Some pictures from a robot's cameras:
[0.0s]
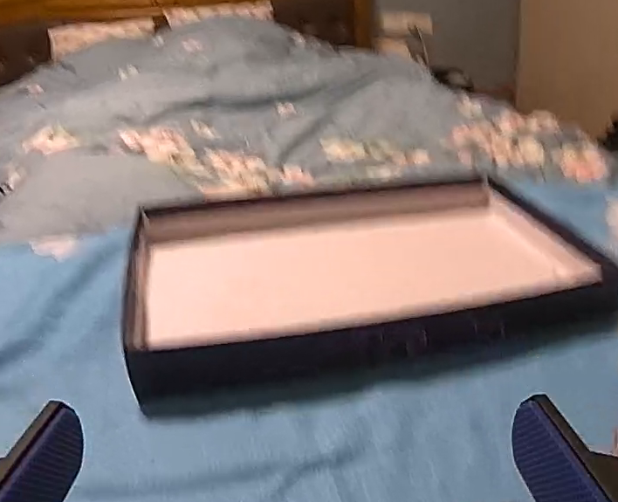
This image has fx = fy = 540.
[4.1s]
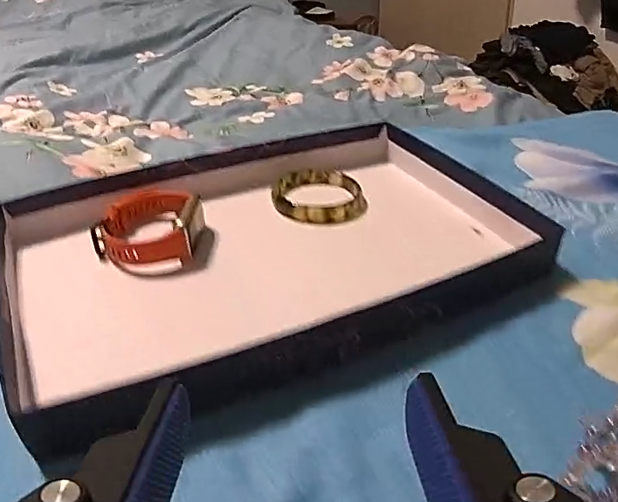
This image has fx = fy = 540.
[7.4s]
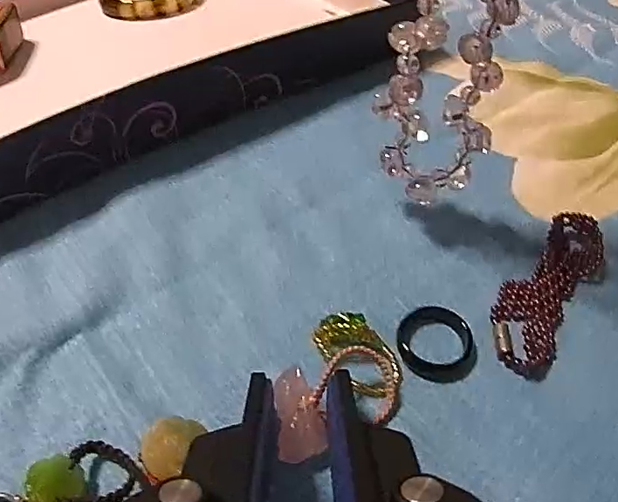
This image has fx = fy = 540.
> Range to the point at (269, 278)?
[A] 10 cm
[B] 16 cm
B
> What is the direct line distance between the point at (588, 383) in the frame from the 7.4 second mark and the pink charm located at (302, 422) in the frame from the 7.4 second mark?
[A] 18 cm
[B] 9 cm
B
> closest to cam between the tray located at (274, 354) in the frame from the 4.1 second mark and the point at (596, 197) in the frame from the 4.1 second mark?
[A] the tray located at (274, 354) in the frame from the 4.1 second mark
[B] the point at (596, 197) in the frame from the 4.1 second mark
A
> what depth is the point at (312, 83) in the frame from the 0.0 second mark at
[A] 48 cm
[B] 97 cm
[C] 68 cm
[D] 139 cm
D
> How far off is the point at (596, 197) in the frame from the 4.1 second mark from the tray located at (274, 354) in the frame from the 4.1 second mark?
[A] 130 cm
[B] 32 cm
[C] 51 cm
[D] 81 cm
B
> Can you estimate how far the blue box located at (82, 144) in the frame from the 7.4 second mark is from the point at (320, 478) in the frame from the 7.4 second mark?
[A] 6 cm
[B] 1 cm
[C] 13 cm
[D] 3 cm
C
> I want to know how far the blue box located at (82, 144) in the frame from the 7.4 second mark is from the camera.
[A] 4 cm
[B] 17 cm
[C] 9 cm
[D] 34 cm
B
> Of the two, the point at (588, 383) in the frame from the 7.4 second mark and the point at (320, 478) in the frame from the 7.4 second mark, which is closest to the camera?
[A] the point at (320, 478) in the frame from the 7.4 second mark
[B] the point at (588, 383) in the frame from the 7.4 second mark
A
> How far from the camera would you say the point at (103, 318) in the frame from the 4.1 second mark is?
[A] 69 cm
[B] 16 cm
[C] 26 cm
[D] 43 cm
C
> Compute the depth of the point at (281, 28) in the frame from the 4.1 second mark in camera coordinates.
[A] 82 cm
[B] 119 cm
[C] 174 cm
B
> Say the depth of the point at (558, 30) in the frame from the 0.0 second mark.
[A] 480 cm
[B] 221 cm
B
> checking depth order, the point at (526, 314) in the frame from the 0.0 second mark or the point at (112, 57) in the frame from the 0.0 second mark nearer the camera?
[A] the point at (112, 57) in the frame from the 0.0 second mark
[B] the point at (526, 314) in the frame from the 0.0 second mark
B
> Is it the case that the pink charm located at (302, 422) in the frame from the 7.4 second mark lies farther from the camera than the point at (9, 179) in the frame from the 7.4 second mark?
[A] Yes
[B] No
B
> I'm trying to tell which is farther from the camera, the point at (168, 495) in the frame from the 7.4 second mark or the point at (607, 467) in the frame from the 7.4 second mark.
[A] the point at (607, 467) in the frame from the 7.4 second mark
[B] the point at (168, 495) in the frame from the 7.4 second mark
A
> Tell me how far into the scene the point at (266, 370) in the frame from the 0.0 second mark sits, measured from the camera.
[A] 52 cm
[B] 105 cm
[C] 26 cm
C
